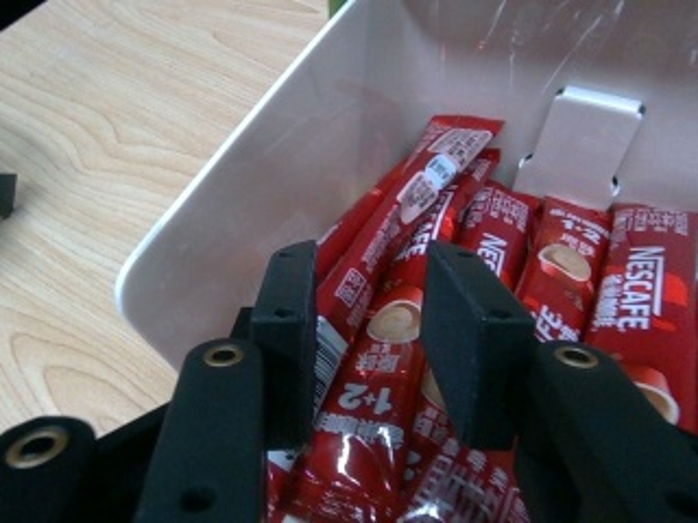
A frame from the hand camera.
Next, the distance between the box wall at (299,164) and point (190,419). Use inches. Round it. 4 inches
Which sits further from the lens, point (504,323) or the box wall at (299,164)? The box wall at (299,164)
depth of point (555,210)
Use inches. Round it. 7 inches
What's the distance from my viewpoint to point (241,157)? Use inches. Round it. 4 inches
